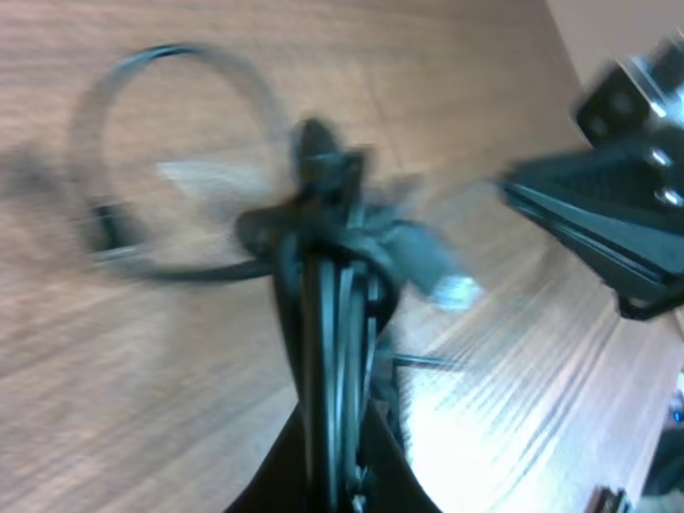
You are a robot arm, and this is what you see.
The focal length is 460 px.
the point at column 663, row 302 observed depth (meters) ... 0.22
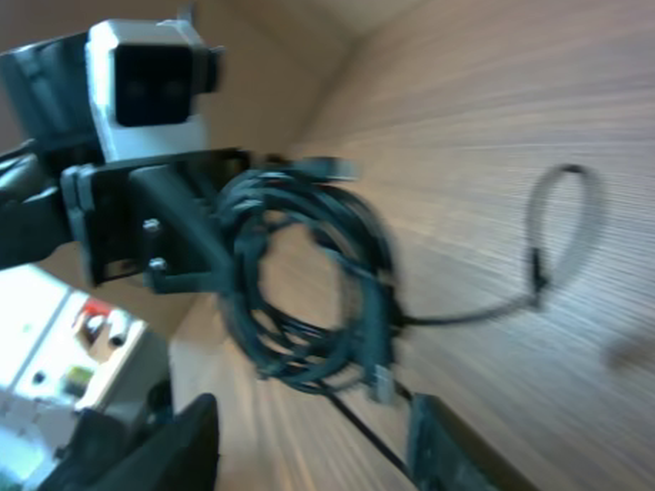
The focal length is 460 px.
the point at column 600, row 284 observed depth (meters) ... 0.26
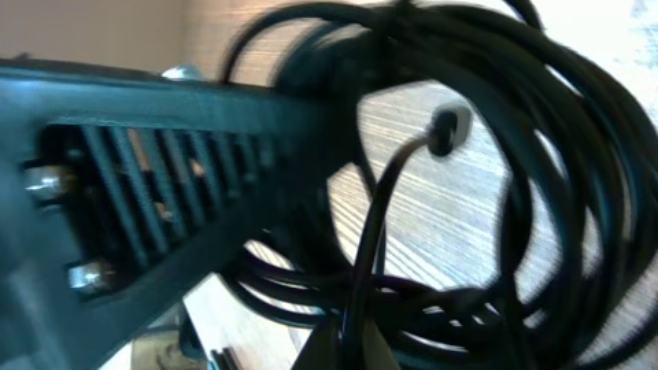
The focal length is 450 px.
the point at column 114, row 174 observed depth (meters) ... 0.09
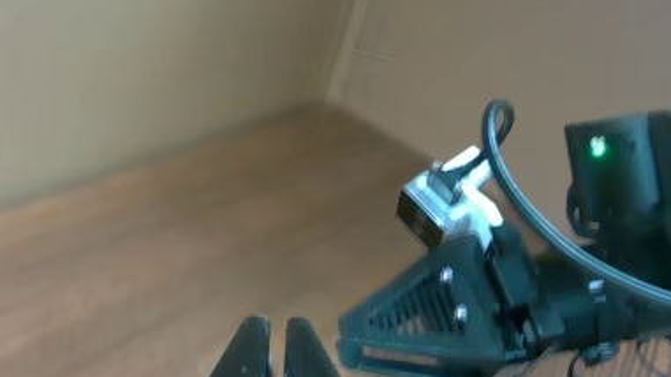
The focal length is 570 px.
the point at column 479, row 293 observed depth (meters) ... 0.30
